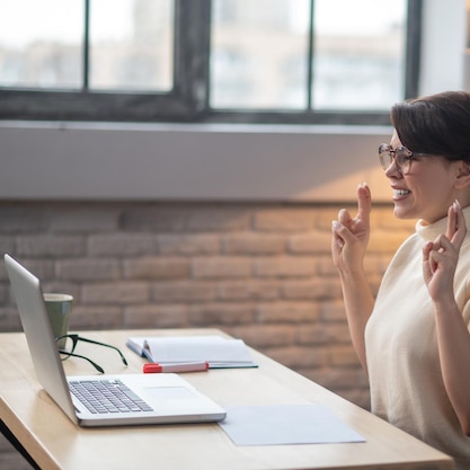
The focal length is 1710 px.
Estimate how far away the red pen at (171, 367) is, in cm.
335.3
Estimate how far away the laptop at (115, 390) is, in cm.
283.2
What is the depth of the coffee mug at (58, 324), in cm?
352.6
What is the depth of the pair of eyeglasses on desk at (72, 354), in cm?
354.8
